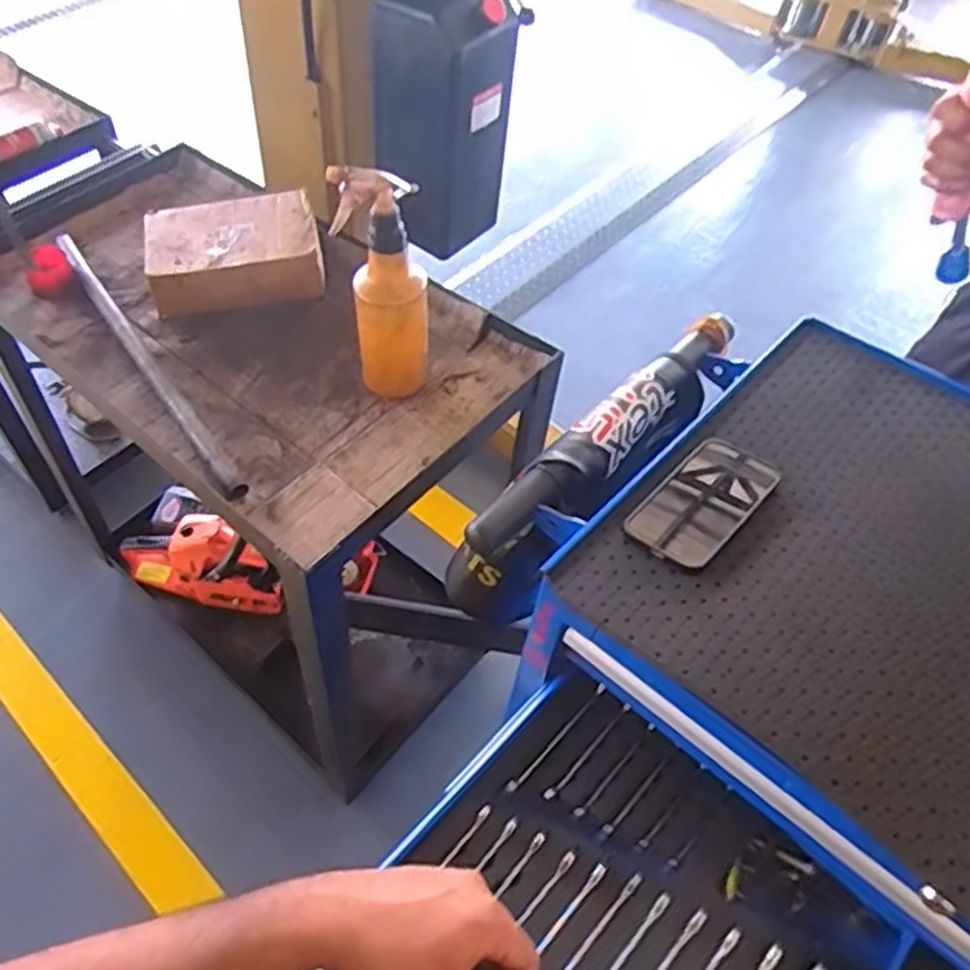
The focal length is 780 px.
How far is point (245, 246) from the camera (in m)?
1.086
